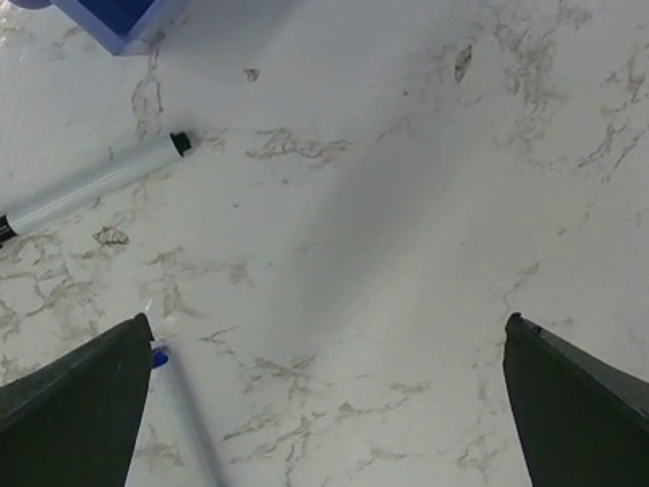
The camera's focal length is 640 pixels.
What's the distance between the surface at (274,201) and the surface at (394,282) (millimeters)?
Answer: It's about 60 millimeters.
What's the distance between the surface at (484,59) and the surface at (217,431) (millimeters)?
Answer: It's about 188 millimeters.
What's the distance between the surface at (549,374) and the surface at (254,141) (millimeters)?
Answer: It's about 155 millimeters.
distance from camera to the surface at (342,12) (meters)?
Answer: I'd estimate 0.234 meters.
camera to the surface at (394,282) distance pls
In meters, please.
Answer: The depth is 0.263 meters.
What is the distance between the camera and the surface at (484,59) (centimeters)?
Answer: The camera is 24.4 centimeters from the surface at (484,59).
